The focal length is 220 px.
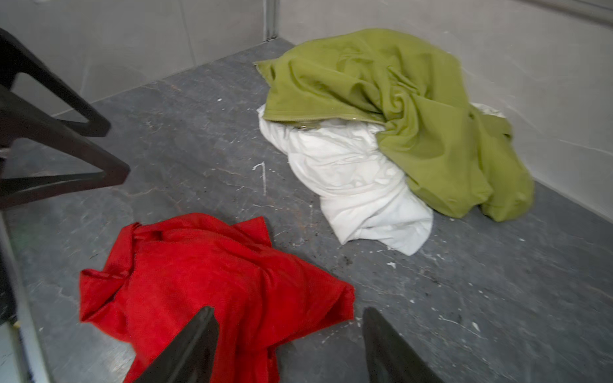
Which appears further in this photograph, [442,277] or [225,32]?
[225,32]

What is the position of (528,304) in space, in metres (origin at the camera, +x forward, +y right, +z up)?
(0.319, 0.292, -0.140)

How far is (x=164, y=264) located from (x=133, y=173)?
0.24 m

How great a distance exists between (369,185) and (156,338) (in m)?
0.28

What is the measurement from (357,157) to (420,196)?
110mm

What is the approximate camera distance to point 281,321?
0.21 meters

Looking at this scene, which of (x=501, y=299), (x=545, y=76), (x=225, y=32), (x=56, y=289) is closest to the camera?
(x=56, y=289)

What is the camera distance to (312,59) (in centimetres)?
44.4

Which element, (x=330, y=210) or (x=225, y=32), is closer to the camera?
(x=330, y=210)

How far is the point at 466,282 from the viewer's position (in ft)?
1.06

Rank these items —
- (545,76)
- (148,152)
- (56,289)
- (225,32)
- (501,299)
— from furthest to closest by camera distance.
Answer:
(225,32)
(545,76)
(148,152)
(501,299)
(56,289)

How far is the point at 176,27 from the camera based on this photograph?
0.53 m

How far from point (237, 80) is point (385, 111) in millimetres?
357

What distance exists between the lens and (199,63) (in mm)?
626

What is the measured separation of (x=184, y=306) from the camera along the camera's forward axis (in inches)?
6.42

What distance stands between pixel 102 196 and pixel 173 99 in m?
0.24

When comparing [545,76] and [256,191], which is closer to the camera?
[256,191]

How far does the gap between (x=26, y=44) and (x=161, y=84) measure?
218 mm

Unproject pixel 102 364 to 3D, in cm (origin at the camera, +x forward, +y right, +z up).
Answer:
(21.3, -20.8, -16.5)

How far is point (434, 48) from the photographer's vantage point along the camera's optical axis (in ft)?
1.25

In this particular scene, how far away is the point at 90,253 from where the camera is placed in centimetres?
26.9

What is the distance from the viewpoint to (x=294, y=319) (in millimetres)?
214

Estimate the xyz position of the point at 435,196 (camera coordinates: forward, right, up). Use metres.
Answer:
(0.324, 0.178, -0.006)
